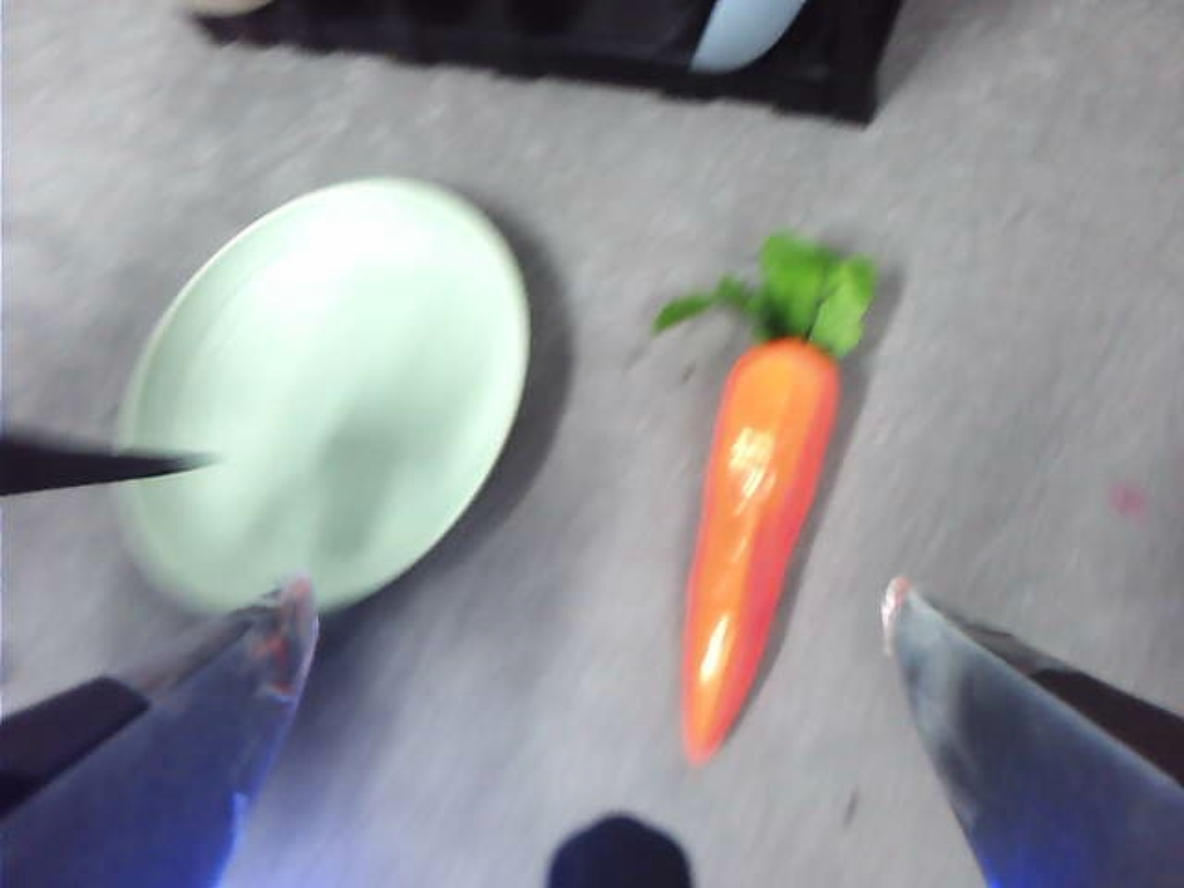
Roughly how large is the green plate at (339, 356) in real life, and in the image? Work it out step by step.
Real size ≈ 21.6 cm
Edges: (183, 599), (462, 201)
Apparent size = √((462 − 183)² + (599 − 201)²) = 486 px
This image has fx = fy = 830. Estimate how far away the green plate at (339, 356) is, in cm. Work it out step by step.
Depth = focal length × real size ÷ apparent size = 830 × 21.6 ÷ 486 = 36.9 cm
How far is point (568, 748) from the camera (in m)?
0.305
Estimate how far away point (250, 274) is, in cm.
43.3
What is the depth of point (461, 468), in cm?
35.5
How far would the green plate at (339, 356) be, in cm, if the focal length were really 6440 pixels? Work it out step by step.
Depth = focal length × real size ÷ apparent size = 6440 × 21.6 ÷ 486 = 286.2 cm
